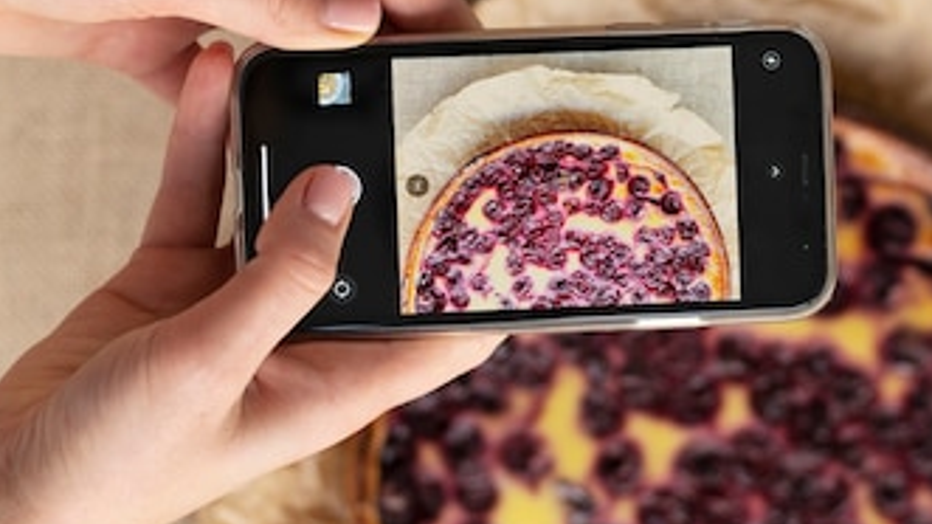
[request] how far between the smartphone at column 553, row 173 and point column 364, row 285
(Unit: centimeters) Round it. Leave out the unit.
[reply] 6
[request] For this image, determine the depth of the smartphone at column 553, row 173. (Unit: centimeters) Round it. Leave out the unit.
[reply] 65
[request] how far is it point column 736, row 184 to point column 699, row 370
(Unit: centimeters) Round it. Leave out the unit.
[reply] 10
